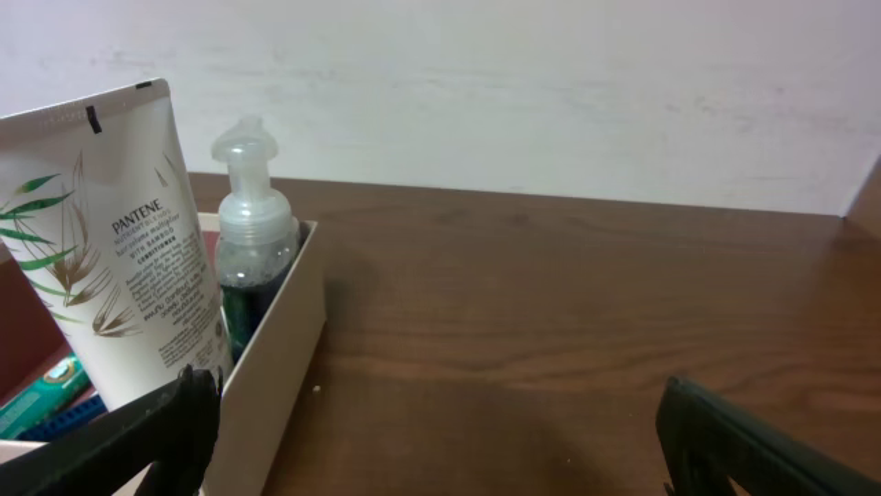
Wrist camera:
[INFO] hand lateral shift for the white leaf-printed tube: Left: 11.1 cm
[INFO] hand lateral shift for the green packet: Left: 24.0 cm
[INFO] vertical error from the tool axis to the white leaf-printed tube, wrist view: Up: 1.8 cm
